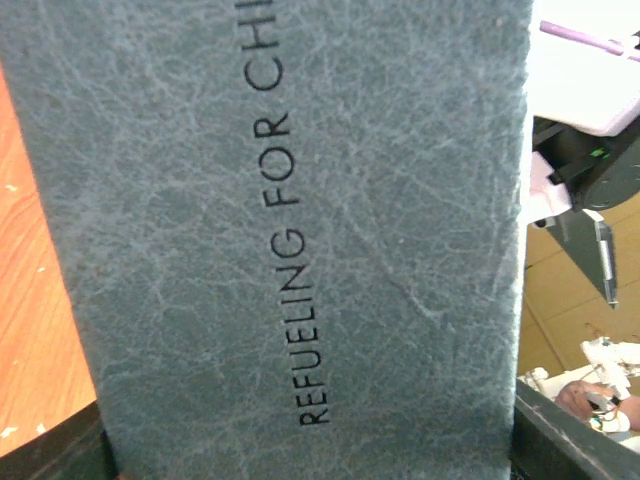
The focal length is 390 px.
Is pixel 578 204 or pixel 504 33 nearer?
pixel 504 33

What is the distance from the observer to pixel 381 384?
0.203 ft

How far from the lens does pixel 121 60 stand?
4.7 cm

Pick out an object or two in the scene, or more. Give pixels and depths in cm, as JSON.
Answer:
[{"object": "case", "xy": [301, 200], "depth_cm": 5.2}]

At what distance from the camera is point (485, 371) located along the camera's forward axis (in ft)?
0.200

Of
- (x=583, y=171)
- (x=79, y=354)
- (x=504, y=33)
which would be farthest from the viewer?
(x=583, y=171)

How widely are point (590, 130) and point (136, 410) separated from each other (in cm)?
39.2

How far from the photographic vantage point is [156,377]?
0.199 ft

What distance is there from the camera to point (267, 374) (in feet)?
0.200

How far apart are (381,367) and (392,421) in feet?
0.036

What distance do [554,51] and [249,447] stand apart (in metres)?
0.326

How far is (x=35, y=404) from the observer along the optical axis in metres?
0.249

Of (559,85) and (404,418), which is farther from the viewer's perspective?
(559,85)

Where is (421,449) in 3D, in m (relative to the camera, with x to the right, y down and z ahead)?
(0.018, 0.035, 0.066)

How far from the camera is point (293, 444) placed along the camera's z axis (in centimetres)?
6.4

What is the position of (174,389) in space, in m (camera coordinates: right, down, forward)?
(-0.022, 0.023, 0.061)

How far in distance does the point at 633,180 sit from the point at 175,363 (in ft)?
1.420

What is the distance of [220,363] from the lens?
60 millimetres
